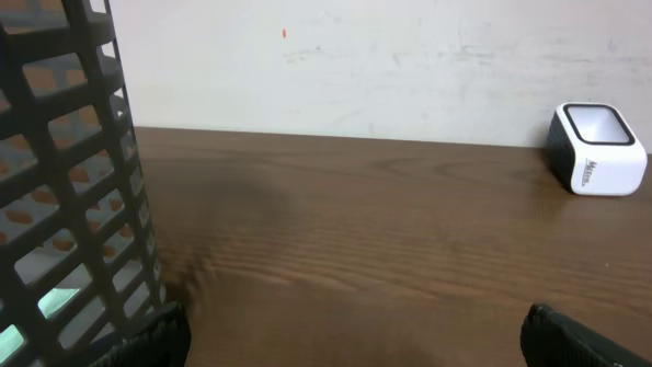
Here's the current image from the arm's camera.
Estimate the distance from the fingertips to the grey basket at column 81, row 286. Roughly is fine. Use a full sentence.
The separation between the fingertips and the grey basket at column 81, row 286 measures 160 millimetres.
